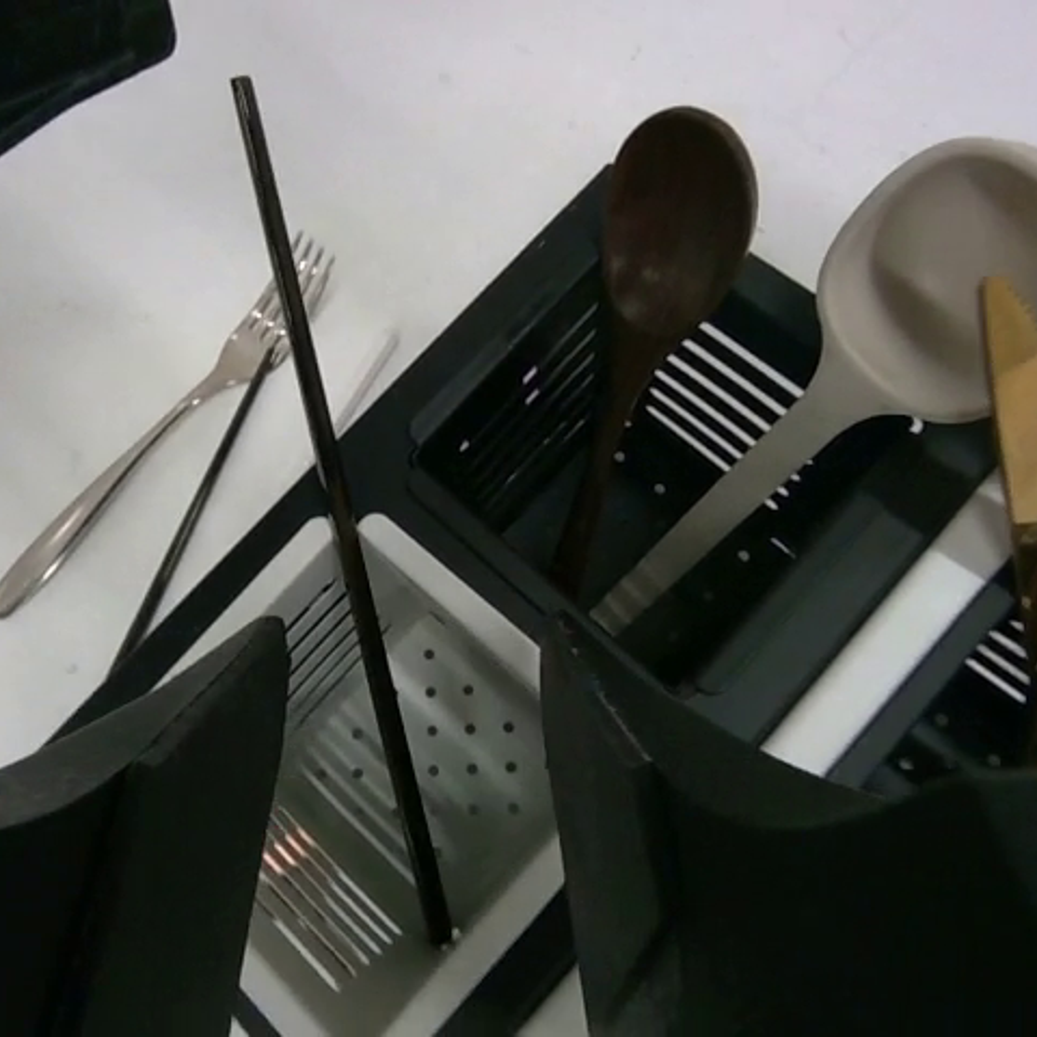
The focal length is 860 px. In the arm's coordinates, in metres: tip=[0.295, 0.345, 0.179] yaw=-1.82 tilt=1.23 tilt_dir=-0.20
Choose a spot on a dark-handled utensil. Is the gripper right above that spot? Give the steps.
Dark-handled utensil: pixel (681, 204)
Spot straight below the gripper: (484, 722)
Offset right in the picture: about 0.054 m
Offset up in the picture: about 0.084 m
Picture right, in the arm's axes = (cos(yaw), sin(yaw)) = (cos(-1.82), sin(-1.82)) = (-0.247, -0.969)
Picture up, in the arm's axes = (-sin(yaw), cos(yaw)) = (0.969, -0.247)
Move = offset right * picture right + offset up * picture up = 0.054 * (-0.247, -0.969) + 0.084 * (0.969, -0.247) = (0.068, -0.073) m
Goal = tip + move = (0.295, 0.345) + (0.068, -0.073) = (0.363, 0.272) m
Distance to move = sqrt(0.068^2 + (-0.073)^2) = 0.100 m
Lined up (within 0.02 m)? 0.100 >= 0.02, so no
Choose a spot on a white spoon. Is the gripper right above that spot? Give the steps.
White spoon: pixel (968, 210)
Spot straight below the gripper: (484, 722)
Offset right in the picture: about 0.099 m
Offset up in the picture: about 0.066 m
Picture right, in the arm's axes = (cos(yaw), sin(yaw)) = (cos(-1.82), sin(-1.82)) = (-0.247, -0.969)
Picture up, in the arm's axes = (-sin(yaw), cos(yaw)) = (0.969, -0.247)
Move = offset right * picture right + offset up * picture up = 0.099 * (-0.247, -0.969) + 0.066 * (0.969, -0.247) = (0.040, -0.112) m
Goal = tip + move = (0.295, 0.345) + (0.040, -0.112) = (0.335, 0.233) m
Distance to move = sqrt(0.040^2 + (-0.112)^2) = 0.119 m
Lined up (within 0.02 m)? 0.119 >= 0.02, so no
